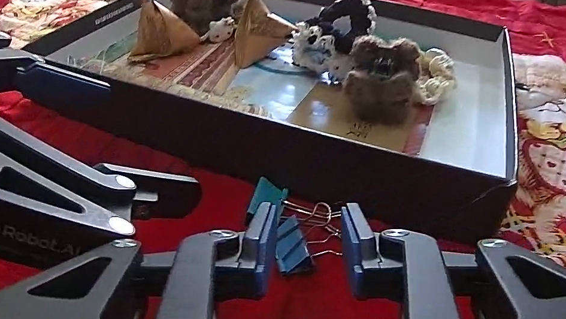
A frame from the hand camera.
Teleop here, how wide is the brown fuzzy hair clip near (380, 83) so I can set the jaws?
4.0 centimeters
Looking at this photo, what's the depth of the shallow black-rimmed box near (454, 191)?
18.6 centimeters
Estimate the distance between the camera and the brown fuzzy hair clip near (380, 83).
26.1 centimeters
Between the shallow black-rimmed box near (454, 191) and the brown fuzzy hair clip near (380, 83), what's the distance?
9.3 centimeters
